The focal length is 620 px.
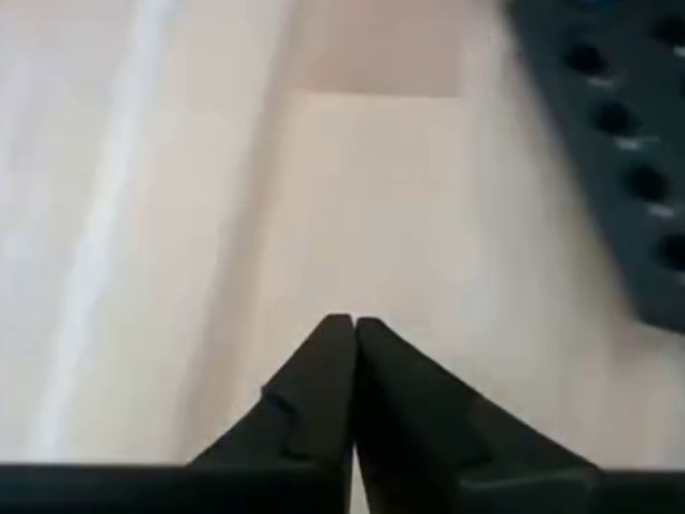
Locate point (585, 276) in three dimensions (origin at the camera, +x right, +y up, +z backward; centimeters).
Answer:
(5.2, -0.4, -13.9)

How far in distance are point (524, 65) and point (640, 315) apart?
66mm

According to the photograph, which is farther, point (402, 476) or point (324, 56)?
point (324, 56)

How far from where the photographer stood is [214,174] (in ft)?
0.54

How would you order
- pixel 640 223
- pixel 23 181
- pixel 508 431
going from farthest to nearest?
pixel 23 181 → pixel 640 223 → pixel 508 431

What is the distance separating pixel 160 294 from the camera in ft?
0.52

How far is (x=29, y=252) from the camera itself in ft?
0.56

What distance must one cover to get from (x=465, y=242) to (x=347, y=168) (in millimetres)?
35

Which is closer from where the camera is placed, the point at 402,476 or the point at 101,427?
the point at 402,476

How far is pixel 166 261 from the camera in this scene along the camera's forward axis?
161 millimetres

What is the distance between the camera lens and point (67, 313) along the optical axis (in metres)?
0.16

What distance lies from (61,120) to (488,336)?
0.452 ft

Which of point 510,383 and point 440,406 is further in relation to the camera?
point 510,383

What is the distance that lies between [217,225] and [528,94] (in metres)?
0.08

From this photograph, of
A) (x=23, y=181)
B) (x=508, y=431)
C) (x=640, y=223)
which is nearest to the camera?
(x=508, y=431)

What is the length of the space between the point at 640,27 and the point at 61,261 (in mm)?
156

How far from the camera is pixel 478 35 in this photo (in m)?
0.16

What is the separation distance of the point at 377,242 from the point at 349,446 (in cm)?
8.6

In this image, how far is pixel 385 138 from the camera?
0.517ft

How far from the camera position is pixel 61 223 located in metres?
0.17

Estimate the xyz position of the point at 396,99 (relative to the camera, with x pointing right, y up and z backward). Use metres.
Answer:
(0.014, 0.040, -0.160)

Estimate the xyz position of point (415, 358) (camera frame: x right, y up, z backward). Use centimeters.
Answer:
(1.0, -1.4, -8.8)

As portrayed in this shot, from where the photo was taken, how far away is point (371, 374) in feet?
0.29
